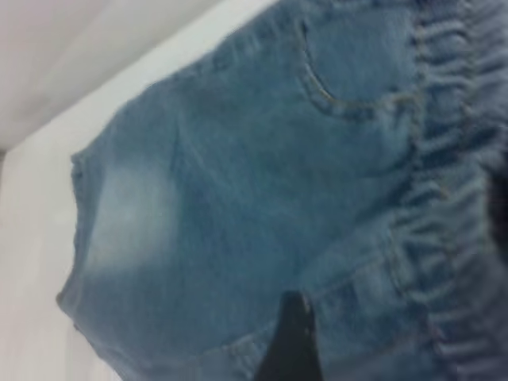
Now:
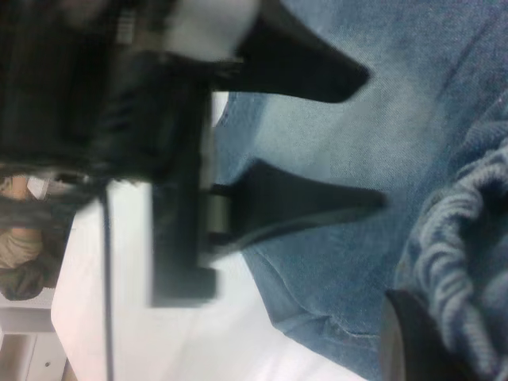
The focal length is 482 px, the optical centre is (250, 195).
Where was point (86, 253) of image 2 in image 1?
out of view
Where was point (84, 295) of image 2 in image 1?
out of view
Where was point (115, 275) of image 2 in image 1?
out of view
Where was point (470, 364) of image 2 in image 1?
on the gripper
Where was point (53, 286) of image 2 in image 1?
out of view
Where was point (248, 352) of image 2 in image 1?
out of view
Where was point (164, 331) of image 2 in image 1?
out of view
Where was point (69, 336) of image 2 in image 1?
out of view
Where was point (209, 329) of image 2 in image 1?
out of view
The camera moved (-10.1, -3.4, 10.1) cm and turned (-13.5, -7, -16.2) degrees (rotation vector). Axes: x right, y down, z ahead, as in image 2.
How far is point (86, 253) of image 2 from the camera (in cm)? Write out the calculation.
Match in image 1: out of view, so can't triangulate
Estimated depth ≈ 75.3 cm
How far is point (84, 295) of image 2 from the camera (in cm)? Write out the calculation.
Match in image 1: out of view, so can't triangulate
Estimated depth ≈ 72.6 cm
